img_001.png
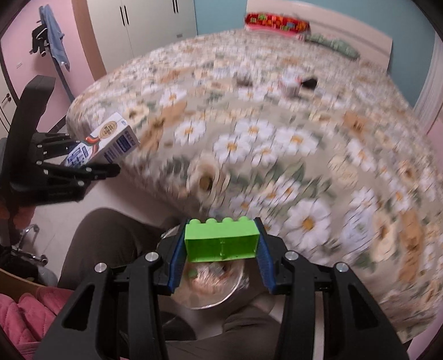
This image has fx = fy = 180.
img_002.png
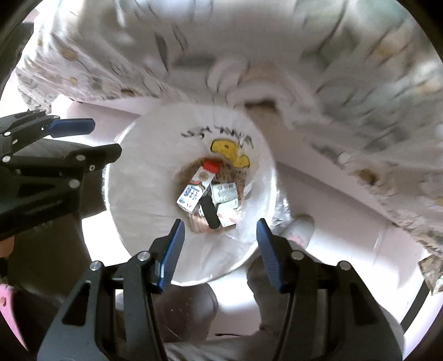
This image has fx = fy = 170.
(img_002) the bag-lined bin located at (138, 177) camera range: 29.4 cm.
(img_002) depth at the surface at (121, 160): 24.5 cm.
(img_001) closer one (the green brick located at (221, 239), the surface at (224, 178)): The green brick located at (221, 239).
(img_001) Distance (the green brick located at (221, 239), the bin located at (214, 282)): 64.9 cm.
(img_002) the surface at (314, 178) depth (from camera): 43.5 cm.
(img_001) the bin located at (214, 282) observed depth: 62.5 cm.
